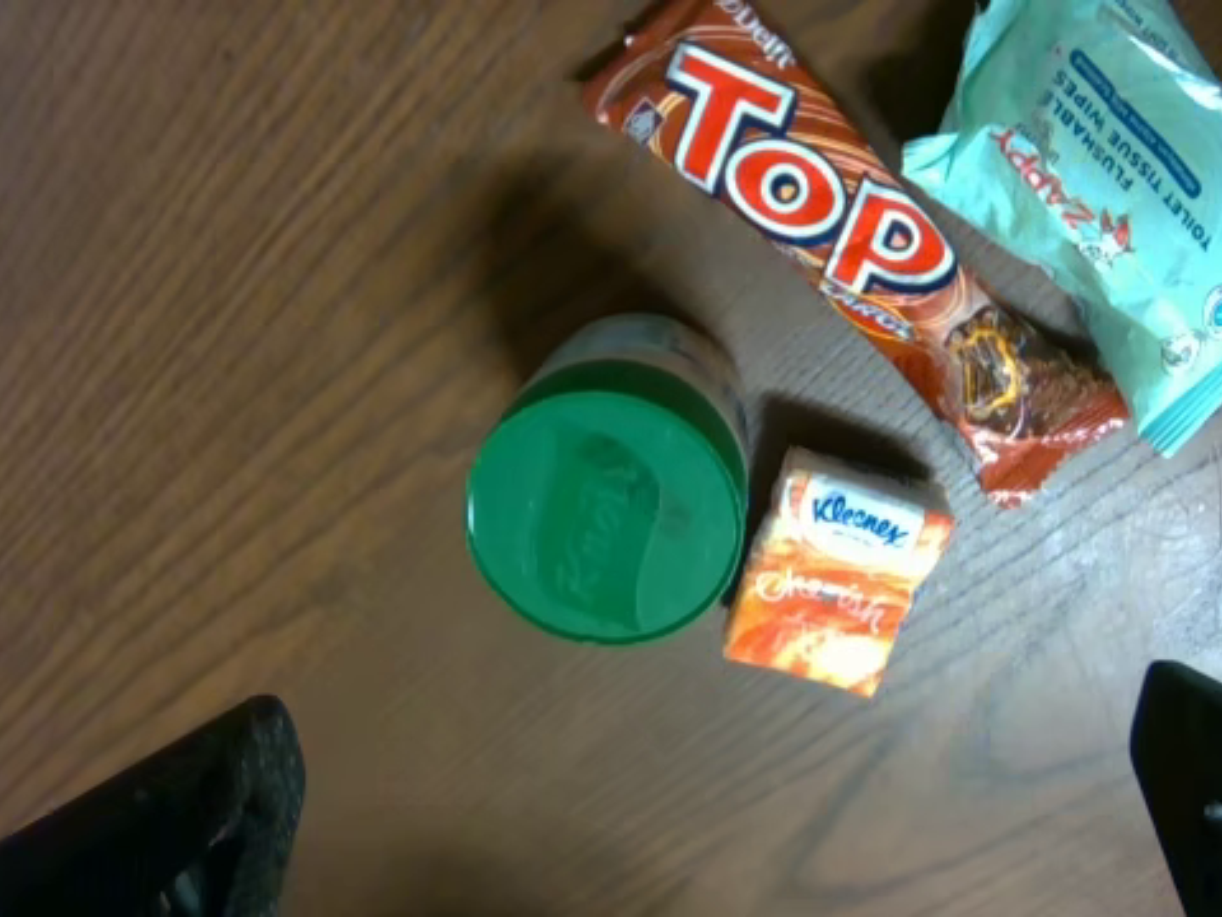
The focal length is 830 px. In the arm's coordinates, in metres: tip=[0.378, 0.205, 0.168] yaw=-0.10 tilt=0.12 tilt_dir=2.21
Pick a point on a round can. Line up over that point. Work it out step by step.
Round can: pixel (607, 480)
Spot straight below the gripper: (735, 469)
Offset right in the image ~ -0.028 m
Offset up in the image ~ -0.003 m
Image right, in the arm's axes = (cos(yaw), sin(yaw)) = (cos(-0.10), sin(-0.10)) = (0.995, -0.100)
Image up, in the arm's axes = (-sin(yaw), cos(yaw)) = (0.100, 0.995)
Move = offset right * image right + offset up * image up = -0.028 * (0.995, -0.100) + (-0.003) * (0.100, 0.995) = (-0.028, 0.000) m
New position = tip + move = (0.378, 0.205) + (-0.028, 0.000) = (0.350, 0.205) m
Distance to move = sqrt((-0.028)**2 + 0.000**2) = 0.028 m
Already lined up (within 0.02 m)? 0.028 >= 0.02, so no
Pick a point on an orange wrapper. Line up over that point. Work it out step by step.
Orange wrapper: pixel (854, 533)
Spot straight below the gripper: (735, 469)
Offset right in the image ~ 0.033 m
Offset up in the image ~ -0.038 m
Image right, in the arm's axes = (cos(yaw), sin(yaw)) = (cos(-0.10), sin(-0.10)) = (0.995, -0.100)
Image up, in the arm's axes = (-sin(yaw), cos(yaw)) = (0.100, 0.995)
Move = offset right * image right + offset up * image up = 0.033 * (0.995, -0.100) + (-0.038) * (0.100, 0.995) = (0.029, -0.041) m
New position = tip + move = (0.378, 0.205) + (0.029, -0.041) = (0.407, 0.164) m
Distance to move = sqrt(0.029**2 + (-0.041)**2) = 0.050 m
Already lined up (within 0.02 m)? 0.050 >= 0.02, so no
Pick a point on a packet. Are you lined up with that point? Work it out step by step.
Packet: pixel (1103, 156)
Spot straight below the gripper: (735, 469)
Offset right in the image ~ 0.086 m
Offset up in the image ~ 0.067 m
Image right, in the arm's axes = (cos(yaw), sin(yaw)) = (cos(-0.10), sin(-0.10)) = (0.995, -0.100)
Image up, in the arm's axes = (-sin(yaw), cos(yaw)) = (0.100, 0.995)
Move = offset right * image right + offset up * image up = 0.086 * (0.995, -0.100) + 0.067 * (0.100, 0.995) = (0.092, 0.058) m
New position = tip + move = (0.378, 0.205) + (0.092, 0.058) = (0.470, 0.263) m
Distance to move = sqrt(0.092**2 + 0.058**2) = 0.109 m
Lined up (within 0.02 m)? 0.109 >= 0.02, so no
